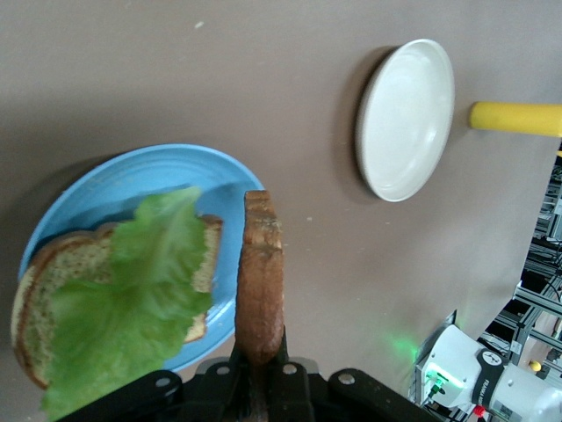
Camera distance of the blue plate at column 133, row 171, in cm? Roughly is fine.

25 centimeters

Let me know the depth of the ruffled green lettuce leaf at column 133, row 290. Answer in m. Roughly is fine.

0.23 meters

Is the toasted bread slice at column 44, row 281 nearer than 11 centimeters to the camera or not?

no

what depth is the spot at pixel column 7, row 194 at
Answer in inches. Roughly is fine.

8 inches

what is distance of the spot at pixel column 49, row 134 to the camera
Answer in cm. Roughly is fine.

22 centimeters

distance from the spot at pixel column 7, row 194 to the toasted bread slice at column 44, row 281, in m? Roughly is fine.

0.06 meters

